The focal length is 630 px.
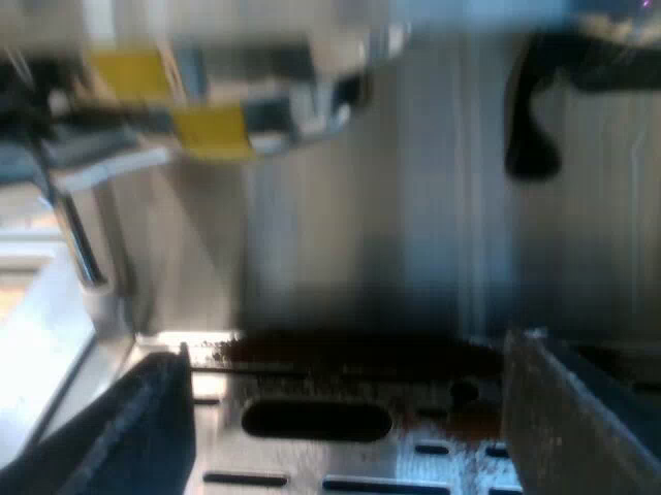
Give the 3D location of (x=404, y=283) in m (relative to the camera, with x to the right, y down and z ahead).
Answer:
(0.026, 0.010, 0.255)

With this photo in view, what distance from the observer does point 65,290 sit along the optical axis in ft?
1.082

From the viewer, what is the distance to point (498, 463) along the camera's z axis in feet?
0.716

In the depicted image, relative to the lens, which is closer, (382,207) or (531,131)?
(531,131)

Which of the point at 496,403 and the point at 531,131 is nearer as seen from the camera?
the point at 531,131

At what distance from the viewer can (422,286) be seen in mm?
255

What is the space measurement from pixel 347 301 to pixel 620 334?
0.111 meters

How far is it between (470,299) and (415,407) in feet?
0.164

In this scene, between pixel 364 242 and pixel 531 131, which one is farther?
pixel 364 242

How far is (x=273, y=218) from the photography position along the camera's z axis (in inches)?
9.45

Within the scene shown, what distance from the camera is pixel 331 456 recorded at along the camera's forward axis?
22.5 cm

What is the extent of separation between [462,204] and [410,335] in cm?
6.5

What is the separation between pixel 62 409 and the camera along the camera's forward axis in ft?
0.857

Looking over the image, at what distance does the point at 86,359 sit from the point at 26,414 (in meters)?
0.033

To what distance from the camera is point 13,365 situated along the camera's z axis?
0.942ft

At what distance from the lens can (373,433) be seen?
232mm

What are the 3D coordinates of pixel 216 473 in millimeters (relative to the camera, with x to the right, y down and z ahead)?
(-43, 76, 223)

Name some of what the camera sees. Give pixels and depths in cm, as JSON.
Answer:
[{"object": "black lever", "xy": [532, 155], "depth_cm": 14.2}]
